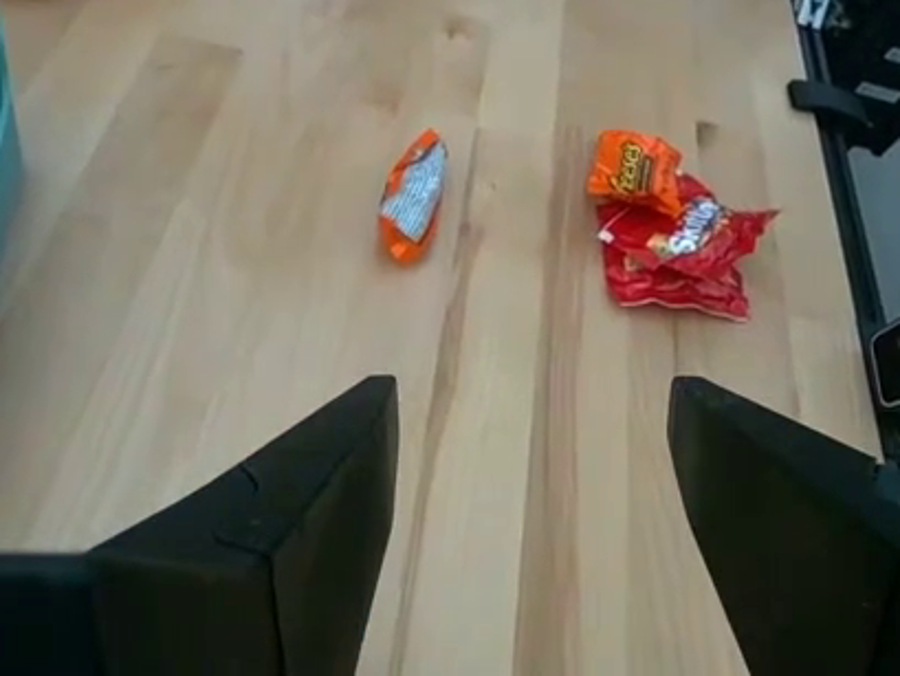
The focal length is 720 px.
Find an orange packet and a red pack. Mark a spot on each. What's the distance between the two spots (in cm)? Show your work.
Orange packet: at (634, 159), depth ~ 41.1 cm
Red pack: at (639, 287), depth ~ 37.8 cm
Gap across the image ~ 7.4 cm
Depth gap = 41.1 - 37.8 = 3.3 cm
Distance = sqrt(gap across the image**2 + depth gap**2) = sqrt(7.4**2 + 3.3**2) = 8.1 cm
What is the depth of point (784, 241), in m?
0.430
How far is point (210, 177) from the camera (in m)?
0.367
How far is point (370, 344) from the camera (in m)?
0.336
